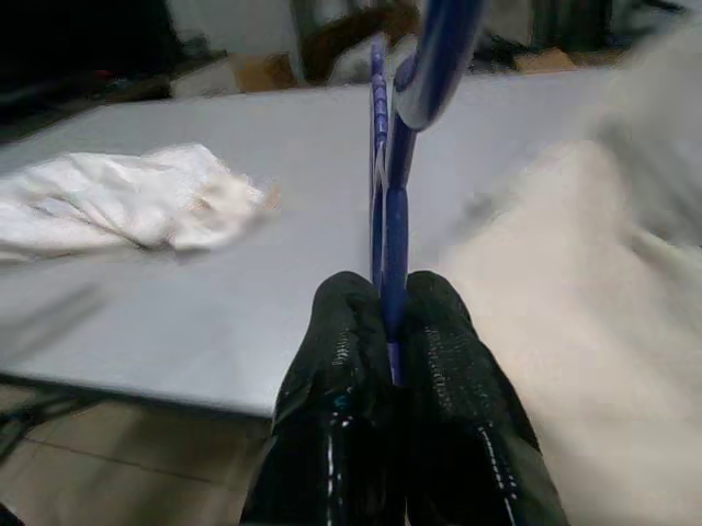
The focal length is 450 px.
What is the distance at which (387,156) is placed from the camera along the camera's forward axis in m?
0.085

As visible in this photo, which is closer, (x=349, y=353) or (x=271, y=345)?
(x=349, y=353)

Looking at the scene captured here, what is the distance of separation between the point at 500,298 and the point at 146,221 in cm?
33.0

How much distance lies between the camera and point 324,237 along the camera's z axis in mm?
376

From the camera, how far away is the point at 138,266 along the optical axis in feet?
1.274

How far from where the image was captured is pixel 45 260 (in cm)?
42.4

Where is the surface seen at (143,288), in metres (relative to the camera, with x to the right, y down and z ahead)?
(-0.163, 0.020, 0.357)

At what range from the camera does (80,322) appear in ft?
1.091

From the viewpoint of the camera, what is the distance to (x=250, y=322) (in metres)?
0.302

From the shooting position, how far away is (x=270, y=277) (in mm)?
340

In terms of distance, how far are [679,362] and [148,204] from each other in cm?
40.4

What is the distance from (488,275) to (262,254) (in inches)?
8.39

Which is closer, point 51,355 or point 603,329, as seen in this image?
point 603,329

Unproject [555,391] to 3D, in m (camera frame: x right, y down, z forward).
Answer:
(0.075, 0.046, 0.156)

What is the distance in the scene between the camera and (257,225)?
0.415m

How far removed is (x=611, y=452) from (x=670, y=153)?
0.474 ft

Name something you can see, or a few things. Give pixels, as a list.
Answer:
- blue wire (386, 219)

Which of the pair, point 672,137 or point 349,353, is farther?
point 672,137
